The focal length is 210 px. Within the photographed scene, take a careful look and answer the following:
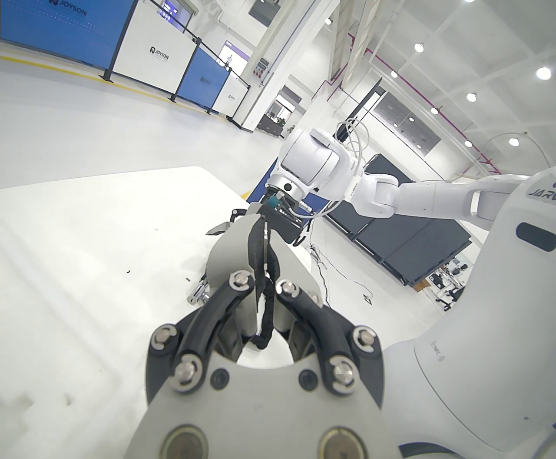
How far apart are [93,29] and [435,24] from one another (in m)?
5.84

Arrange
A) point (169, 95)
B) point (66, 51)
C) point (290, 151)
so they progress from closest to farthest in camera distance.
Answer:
point (290, 151)
point (66, 51)
point (169, 95)

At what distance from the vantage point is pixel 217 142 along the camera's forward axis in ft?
11.91

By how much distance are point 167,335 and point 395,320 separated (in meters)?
3.30

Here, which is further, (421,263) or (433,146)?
(433,146)

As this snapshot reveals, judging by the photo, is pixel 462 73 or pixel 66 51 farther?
pixel 462 73

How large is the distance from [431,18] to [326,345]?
6385mm

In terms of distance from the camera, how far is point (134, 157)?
172.6 centimetres

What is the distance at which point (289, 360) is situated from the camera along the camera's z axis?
394 mm

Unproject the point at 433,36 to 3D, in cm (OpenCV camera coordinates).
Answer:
(352.6, -413.6, 387.7)

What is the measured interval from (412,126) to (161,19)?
6.56 m

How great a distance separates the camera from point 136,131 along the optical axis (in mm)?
2081

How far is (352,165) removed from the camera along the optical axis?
39.6 centimetres

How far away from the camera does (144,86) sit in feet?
11.04

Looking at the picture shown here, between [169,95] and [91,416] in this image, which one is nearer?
[91,416]

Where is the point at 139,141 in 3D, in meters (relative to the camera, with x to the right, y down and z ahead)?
(-1.232, -0.893, 1.970)

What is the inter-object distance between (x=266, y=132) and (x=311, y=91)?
189.0 cm

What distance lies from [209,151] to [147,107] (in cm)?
102.5

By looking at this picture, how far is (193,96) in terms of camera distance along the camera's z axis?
4.11 meters

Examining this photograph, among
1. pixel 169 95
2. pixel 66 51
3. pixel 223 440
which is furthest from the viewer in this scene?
pixel 169 95

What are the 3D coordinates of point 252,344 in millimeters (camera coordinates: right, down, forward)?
(-23, 200, 369)

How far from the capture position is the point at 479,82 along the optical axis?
4.01m

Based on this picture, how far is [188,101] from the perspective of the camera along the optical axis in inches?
175.69
